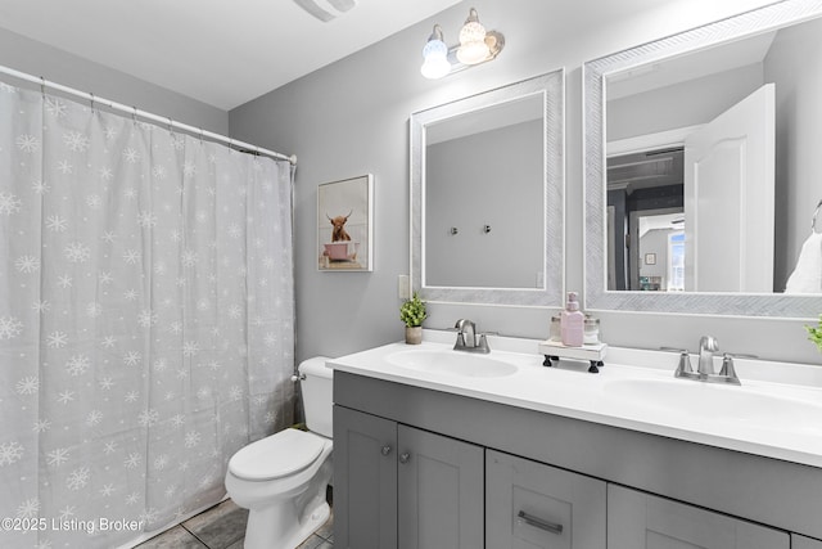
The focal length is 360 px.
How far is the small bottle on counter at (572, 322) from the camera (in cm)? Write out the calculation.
Opposite edges: (572, 291), (572, 347)
True span ≈ 18.6 cm
Span in pixels = 347 − 291 = 56 px
Distance = focal length × true span ÷ span in pixels = 360 × 18.6 ÷ 56 = 119.6 cm
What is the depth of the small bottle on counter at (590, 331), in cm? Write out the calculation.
Opposite edges: (591, 315), (592, 344)
True span ≈ 9.7 cm
Span in pixels = √((592 − 591)² + (344 − 315)²) = 29 px
Distance = focal length × true span ÷ span in pixels = 360 × 9.7 ÷ 29 = 120.4 cm
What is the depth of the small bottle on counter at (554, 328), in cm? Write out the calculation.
Opposite edges: (555, 315), (555, 341)
True span ≈ 9.5 cm
Span in pixels = 341 − 315 = 26 px
Distance = focal length × true span ÷ span in pixels = 360 × 9.5 ÷ 26 = 131.5 cm
